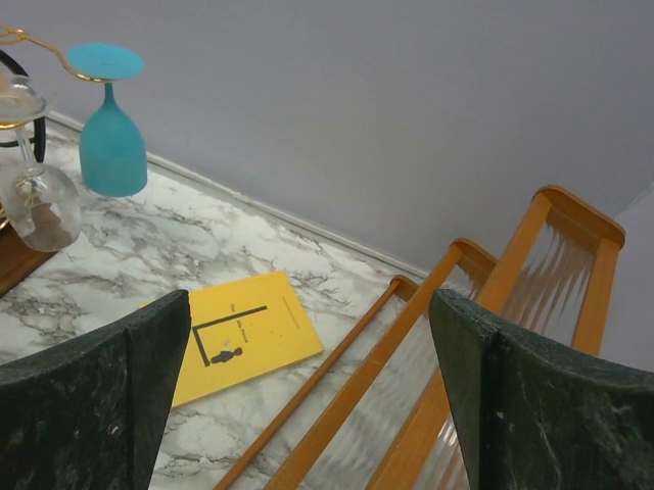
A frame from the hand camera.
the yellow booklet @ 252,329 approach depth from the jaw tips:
18.8cm
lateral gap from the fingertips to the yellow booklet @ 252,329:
left 9.6cm
